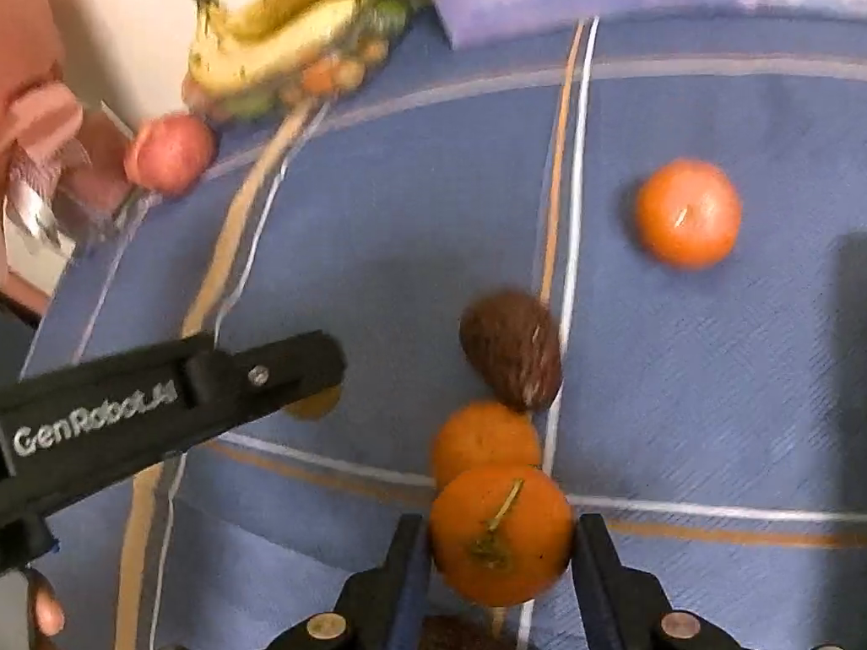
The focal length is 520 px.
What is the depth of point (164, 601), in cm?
21.4
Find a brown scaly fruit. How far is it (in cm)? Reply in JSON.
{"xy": [512, 349], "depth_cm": 16.9}
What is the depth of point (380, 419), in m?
0.205
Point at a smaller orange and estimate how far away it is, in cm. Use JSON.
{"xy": [486, 441], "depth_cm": 15.8}
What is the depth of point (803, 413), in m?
0.148
